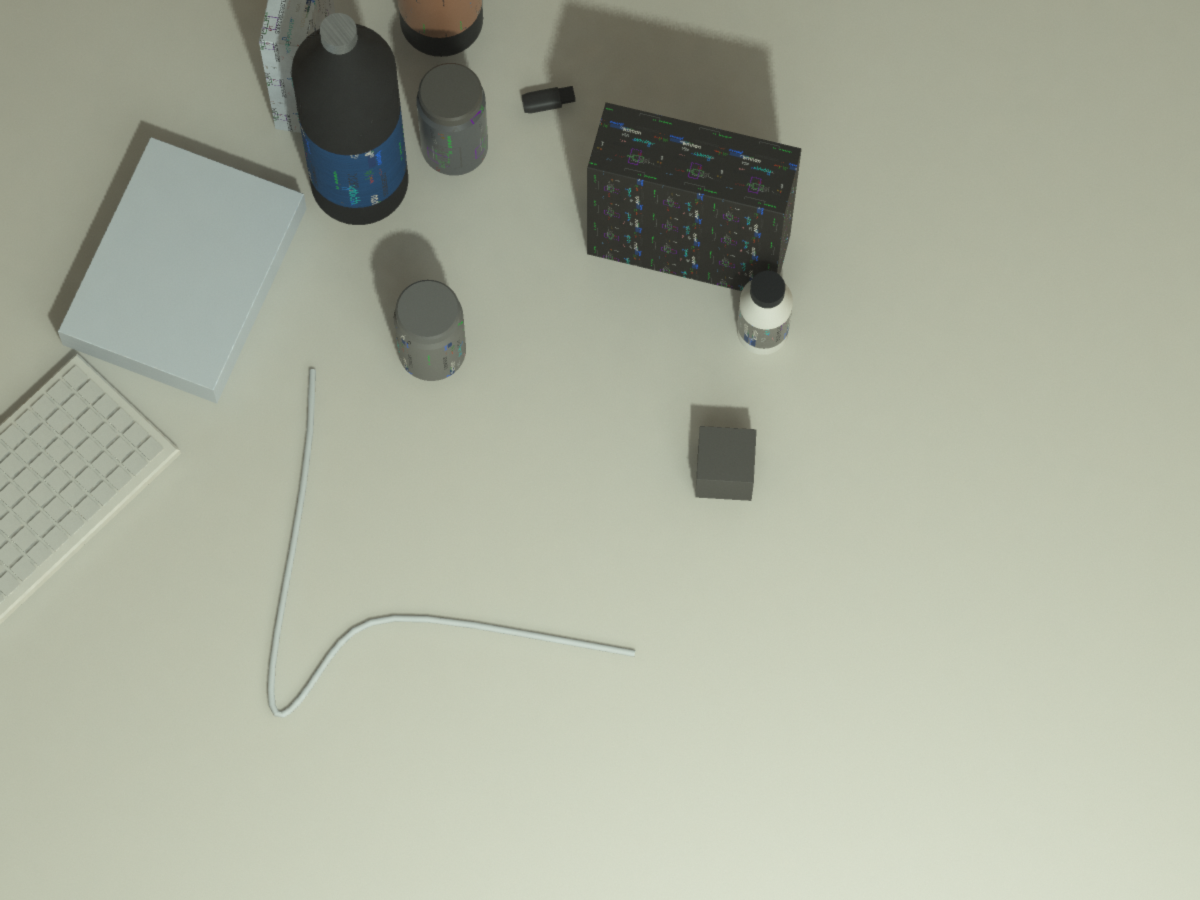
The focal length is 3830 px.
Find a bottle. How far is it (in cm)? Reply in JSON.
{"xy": [351, 121], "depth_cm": 320.4}
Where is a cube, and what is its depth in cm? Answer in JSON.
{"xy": [725, 463], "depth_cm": 329.1}
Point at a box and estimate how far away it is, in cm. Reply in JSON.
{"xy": [689, 198], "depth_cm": 323.0}
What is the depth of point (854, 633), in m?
3.292
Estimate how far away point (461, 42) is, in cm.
345.4
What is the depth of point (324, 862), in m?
3.225
